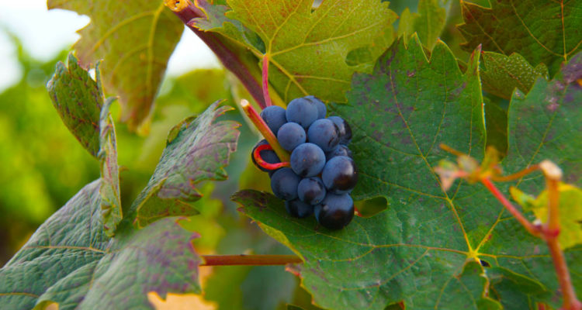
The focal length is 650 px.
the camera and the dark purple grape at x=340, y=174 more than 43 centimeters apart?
No.
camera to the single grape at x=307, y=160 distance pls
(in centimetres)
Approximately 23.4 centimeters.
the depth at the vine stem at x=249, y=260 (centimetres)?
Approximately 26.8 centimeters.
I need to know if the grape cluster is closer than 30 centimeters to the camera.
Yes.
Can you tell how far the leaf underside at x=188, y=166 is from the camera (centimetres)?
Approximately 23.4 centimeters.
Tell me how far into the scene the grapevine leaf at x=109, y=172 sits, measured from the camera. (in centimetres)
Approximately 24.3 centimeters.
